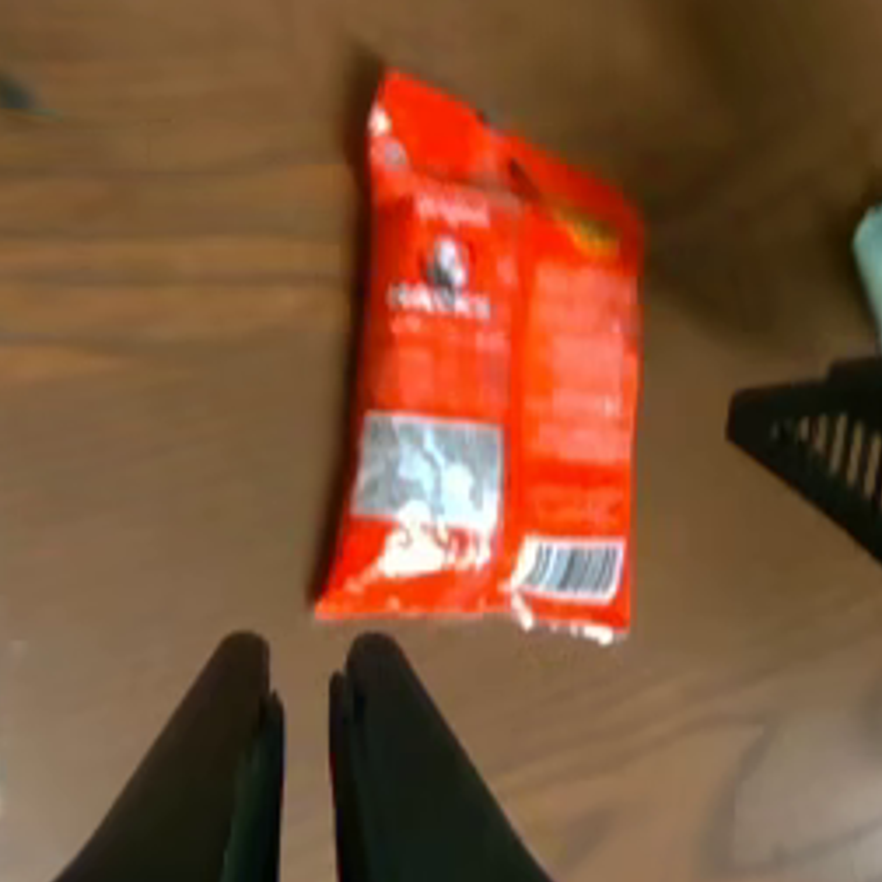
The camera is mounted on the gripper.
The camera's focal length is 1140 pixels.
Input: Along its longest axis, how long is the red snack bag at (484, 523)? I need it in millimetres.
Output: 156
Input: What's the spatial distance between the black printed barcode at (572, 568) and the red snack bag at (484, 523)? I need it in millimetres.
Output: 37
